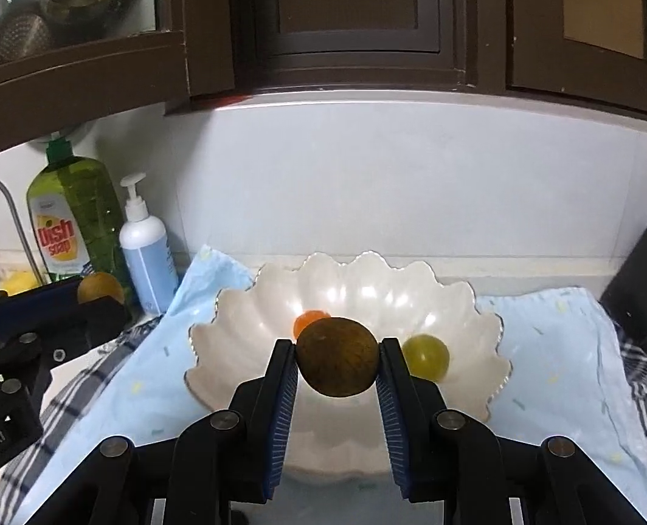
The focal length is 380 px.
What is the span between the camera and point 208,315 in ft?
1.490

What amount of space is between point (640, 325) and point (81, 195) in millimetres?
661

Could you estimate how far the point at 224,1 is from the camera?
0.326 metres

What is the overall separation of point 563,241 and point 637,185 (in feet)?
0.452

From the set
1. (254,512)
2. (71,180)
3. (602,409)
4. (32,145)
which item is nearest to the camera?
(254,512)

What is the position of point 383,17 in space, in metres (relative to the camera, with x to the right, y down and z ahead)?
(0.082, -0.342, 0.440)

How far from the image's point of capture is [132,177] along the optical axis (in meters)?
0.383

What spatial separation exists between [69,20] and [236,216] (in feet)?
1.045

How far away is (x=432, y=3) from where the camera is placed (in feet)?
1.356

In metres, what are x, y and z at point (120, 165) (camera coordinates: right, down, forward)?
(-0.267, -0.124, 0.428)

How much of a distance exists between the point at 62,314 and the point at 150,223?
0.316 meters

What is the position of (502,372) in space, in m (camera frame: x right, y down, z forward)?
(0.142, 0.089, 0.266)

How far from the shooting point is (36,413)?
7.9 centimetres

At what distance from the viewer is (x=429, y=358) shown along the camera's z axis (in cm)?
31.6

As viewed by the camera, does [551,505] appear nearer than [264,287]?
Yes

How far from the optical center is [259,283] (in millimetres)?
412

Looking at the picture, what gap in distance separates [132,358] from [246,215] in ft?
0.720

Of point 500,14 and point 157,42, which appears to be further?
point 500,14

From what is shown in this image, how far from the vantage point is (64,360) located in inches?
4.26

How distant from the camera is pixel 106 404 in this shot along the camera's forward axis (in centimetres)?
31.8

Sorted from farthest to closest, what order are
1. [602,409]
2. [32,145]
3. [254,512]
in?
[32,145]
[602,409]
[254,512]

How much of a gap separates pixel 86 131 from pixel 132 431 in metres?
0.377

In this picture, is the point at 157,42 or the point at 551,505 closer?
the point at 551,505
